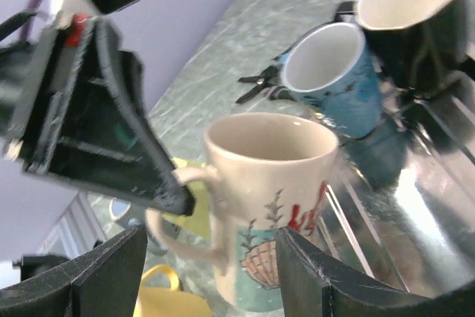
Does the blue mug fall inside the left half of the frame?
=> No.
Gripper's trailing side when heading for the blue mug, camera view: left or right?
=> Left.
